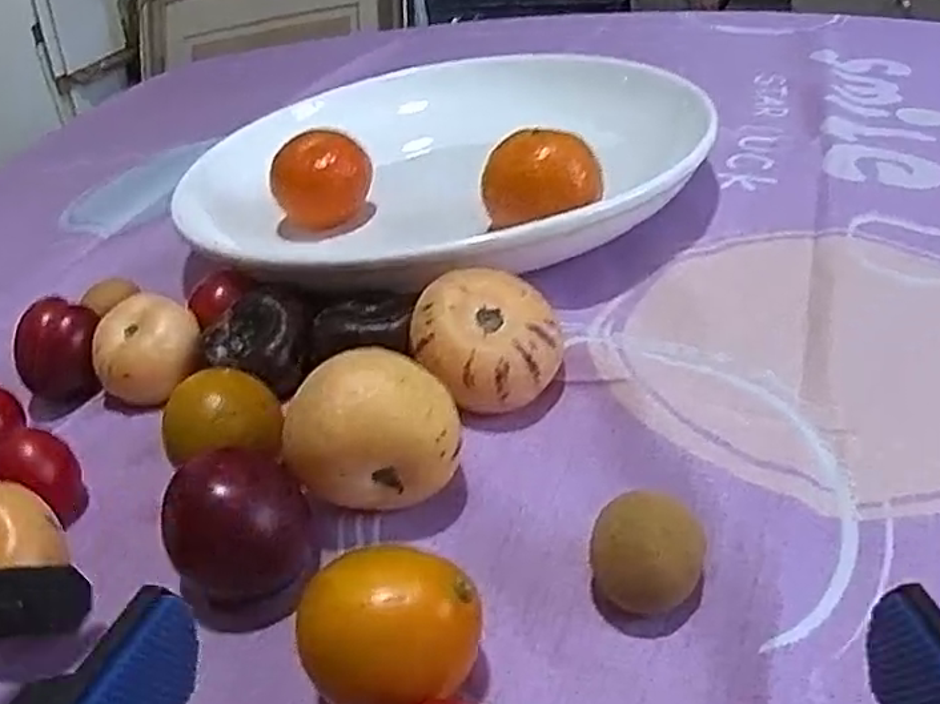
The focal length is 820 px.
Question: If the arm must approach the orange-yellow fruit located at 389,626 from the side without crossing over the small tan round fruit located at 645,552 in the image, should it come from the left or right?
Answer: Left.

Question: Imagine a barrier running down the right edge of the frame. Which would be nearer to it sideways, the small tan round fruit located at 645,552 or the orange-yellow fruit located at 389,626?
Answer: The small tan round fruit.

